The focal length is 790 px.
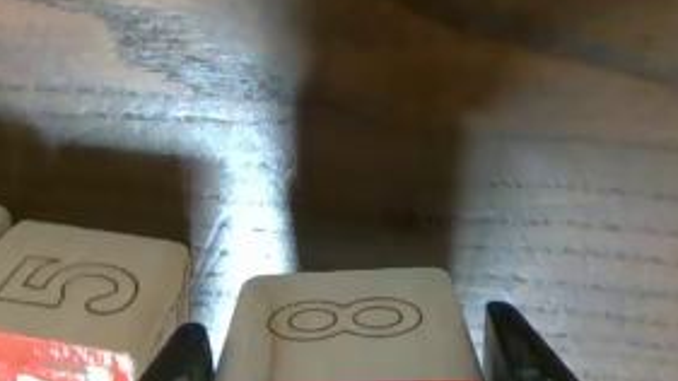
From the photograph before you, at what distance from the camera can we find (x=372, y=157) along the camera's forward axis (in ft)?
0.41

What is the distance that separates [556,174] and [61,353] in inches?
2.99

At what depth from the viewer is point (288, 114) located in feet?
0.40

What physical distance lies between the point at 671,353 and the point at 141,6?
0.337 feet

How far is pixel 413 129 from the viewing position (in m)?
0.12

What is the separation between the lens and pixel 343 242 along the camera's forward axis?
13.0cm

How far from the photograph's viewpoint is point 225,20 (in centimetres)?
11.6

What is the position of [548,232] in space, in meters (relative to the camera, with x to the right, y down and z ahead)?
(0.033, 0.006, 0.127)

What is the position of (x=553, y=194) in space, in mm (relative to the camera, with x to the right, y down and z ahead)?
(34, 0, 124)

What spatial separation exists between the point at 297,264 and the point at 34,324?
43 mm

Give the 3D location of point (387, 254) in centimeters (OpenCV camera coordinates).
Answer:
(0.8, 1.0, 13.0)

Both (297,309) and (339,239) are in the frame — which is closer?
(297,309)

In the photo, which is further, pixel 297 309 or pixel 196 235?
pixel 196 235

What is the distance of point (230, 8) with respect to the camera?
0.12 meters

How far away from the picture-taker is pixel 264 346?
9.1 centimetres

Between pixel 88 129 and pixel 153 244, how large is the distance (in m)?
0.02

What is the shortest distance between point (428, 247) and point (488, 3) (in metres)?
0.04

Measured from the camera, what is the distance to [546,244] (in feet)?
0.42

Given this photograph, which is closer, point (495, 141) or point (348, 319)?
point (348, 319)

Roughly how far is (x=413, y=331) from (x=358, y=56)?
0.143 ft

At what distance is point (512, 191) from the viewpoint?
0.12m
